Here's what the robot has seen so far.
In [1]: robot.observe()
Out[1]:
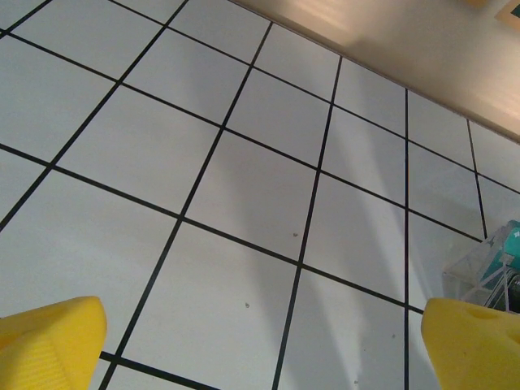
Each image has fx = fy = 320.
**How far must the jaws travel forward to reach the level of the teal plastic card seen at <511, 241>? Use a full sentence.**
The axial distance from the jaws to the teal plastic card seen at <511, 241> is 5.6 in.

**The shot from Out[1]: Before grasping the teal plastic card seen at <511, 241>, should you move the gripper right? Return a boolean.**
True

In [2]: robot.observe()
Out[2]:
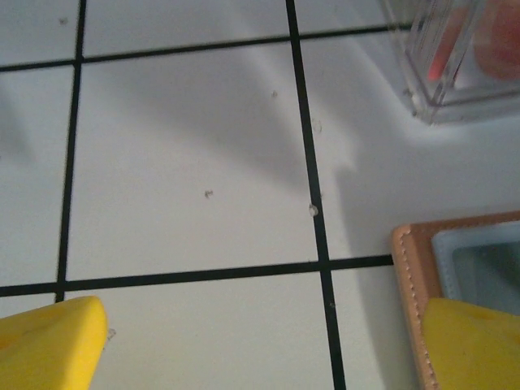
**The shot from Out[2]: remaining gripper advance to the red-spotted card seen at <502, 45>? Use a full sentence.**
Counting only the direction the gripper points, the red-spotted card seen at <502, 45> is ahead of the jaw tips by 2.1 in.

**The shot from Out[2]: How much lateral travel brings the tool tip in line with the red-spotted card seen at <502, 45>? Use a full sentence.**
With respect to the gripper tips, the lateral displacement of the red-spotted card seen at <502, 45> is 3.2 in right.

